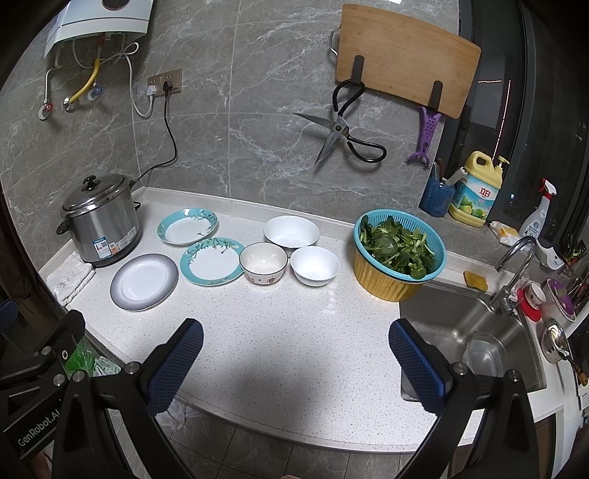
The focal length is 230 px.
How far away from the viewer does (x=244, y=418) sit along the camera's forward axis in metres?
0.329

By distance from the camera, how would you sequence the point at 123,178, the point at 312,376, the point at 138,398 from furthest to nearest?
the point at 123,178 > the point at 312,376 > the point at 138,398

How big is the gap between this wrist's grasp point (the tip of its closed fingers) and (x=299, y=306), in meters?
0.435

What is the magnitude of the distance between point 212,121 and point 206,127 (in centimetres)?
3.6

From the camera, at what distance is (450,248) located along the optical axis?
0.700 m

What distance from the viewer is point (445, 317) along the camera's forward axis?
2.412 ft

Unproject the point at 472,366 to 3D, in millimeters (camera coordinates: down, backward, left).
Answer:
(435, -581, -687)

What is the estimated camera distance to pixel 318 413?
35.1 cm

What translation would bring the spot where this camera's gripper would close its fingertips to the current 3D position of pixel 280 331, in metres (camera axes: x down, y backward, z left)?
(0.140, -0.365, 0.036)

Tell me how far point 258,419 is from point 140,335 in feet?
1.097

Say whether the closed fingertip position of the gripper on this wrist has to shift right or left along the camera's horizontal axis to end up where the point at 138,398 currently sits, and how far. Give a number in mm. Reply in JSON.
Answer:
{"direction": "left", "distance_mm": 55}

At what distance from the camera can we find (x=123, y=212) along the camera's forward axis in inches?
21.37

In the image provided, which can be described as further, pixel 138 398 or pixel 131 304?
pixel 131 304

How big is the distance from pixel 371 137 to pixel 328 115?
0.461 feet

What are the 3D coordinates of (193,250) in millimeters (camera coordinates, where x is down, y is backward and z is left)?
(-11, -650, 317)

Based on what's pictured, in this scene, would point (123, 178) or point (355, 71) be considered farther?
point (123, 178)

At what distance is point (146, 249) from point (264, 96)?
0.625 metres

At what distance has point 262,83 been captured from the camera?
0.528 meters

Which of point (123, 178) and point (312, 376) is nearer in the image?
point (312, 376)

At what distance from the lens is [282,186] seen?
28.94 inches

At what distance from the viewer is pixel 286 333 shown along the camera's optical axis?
0.490 m

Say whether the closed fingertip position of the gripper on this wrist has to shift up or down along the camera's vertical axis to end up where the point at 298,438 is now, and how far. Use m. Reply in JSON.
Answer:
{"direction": "down", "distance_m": 0.301}

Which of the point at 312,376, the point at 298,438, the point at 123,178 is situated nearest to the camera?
the point at 298,438

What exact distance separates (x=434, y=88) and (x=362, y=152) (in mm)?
304

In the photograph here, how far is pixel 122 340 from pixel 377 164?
2.787 feet

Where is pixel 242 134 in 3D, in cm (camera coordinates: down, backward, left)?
(-39.3, -64.7, 17.4)

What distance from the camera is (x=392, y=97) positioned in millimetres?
470
